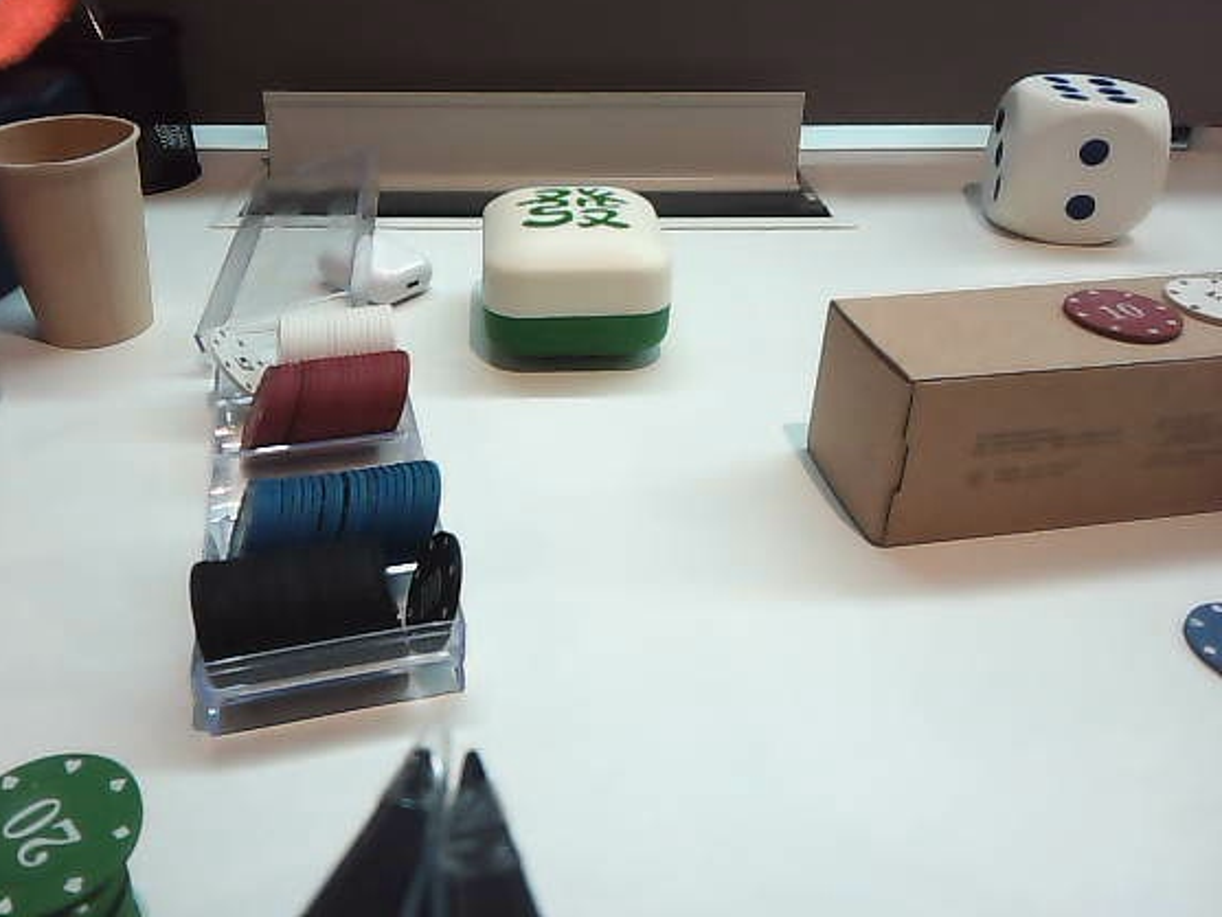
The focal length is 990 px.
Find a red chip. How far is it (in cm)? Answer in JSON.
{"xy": [1124, 317], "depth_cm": 35.2}
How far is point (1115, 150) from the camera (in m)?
0.556
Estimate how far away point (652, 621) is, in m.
0.320
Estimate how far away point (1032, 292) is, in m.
0.374
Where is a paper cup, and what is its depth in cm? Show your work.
Position in the image: (66, 229)
Opposite edges: (49, 116), (68, 348)
Size in pixels = √((68 − 49)² + (348 − 116)²) = 233 px
Physical size ≈ 10.9 cm
Depth = focal length × physical size ÷ size in pixels = 990 × 10.9 ÷ 233 = 46.3 cm
